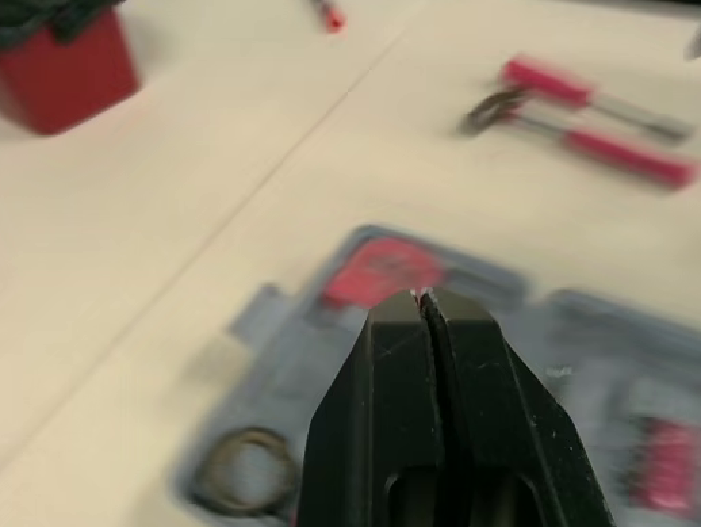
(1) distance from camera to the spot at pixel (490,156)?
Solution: 42.0 cm
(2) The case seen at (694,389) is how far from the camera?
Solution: 26.9 cm
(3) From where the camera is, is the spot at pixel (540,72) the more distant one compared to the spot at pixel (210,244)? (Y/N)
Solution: Y
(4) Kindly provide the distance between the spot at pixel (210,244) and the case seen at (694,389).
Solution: 29.8 cm
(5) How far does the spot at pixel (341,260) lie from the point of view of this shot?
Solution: 32.2 cm
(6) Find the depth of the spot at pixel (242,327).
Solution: 28.3 cm
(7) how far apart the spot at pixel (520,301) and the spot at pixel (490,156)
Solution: 15.9 cm
